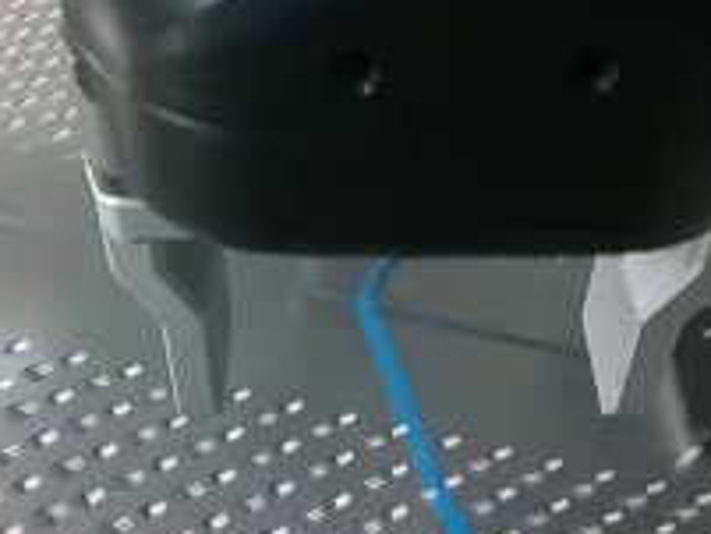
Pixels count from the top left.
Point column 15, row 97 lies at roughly 503 mm from the camera.
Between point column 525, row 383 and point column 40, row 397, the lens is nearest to point column 40, row 397.
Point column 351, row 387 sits 406 mm from the camera.
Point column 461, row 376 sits 428 mm from the camera.
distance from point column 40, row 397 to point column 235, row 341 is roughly 79 mm
